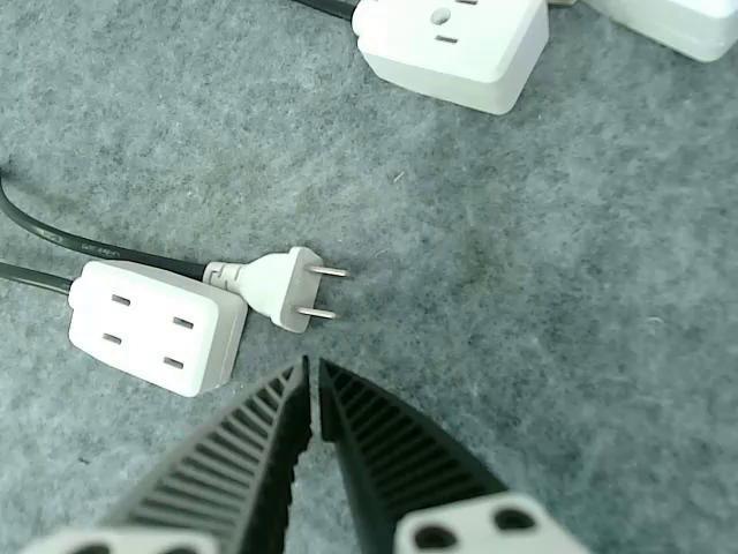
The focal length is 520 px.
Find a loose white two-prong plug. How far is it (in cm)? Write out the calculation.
Location: (278, 290)
Edge pixels: (258, 311), (297, 247)
Size in pixels = √((297 - 258)² + (311 - 247)²) = 75 px
Actual size ≈ 2.2 cm
Distance = focal length × actual size / size in pixels = 520 × 2.2 / 75 = 15.3 cm
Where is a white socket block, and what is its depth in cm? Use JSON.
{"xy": [157, 327], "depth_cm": 15.1}
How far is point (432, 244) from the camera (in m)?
0.15
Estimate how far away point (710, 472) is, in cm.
12.2
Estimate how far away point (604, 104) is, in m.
0.14
